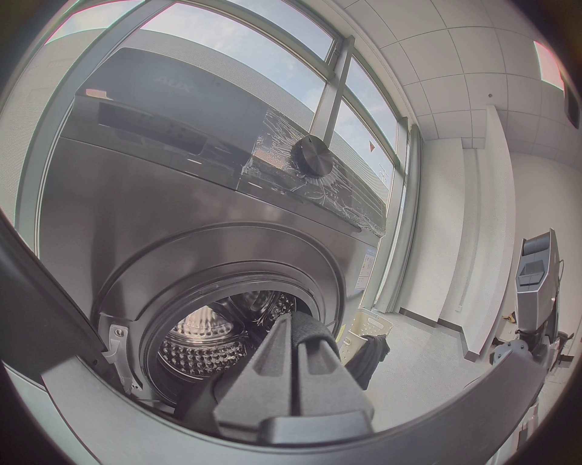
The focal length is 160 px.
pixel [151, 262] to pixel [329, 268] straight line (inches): 10.3
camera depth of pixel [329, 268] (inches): 10.9
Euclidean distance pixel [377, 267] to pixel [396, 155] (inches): 57.6
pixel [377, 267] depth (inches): 69.7
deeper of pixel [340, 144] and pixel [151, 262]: pixel [340, 144]
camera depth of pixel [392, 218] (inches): 70.2
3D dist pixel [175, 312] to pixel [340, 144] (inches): 54.2
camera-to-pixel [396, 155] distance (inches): 65.8
